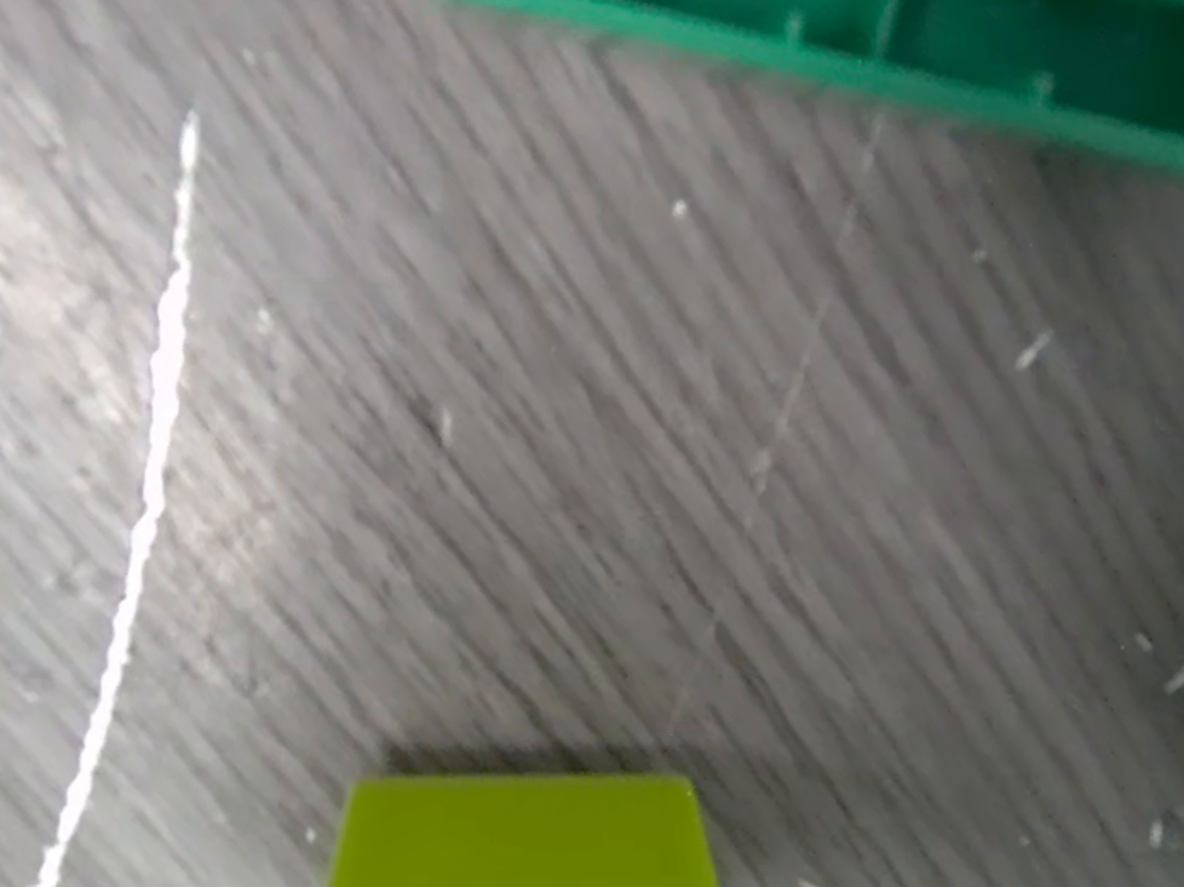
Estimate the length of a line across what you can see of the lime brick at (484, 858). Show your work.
Real size: about 3.1 cm
Edges: (336, 859), (712, 857)
Size in pixels = sqrt((712 - 336)^2 + (859 - 857)^2) = 376 px
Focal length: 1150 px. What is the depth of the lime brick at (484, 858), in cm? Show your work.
Distance from the camera = focal length * real size / size in pixels = 1150 * 3.1 / 376 = 9.5 cm
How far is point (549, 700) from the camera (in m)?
0.108
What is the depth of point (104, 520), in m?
0.103
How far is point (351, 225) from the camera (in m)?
0.095
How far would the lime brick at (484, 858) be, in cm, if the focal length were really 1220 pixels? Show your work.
Distance from the camera = focal length * real size / size in pixels = 1220 * 3.1 / 376 = 10.1 cm
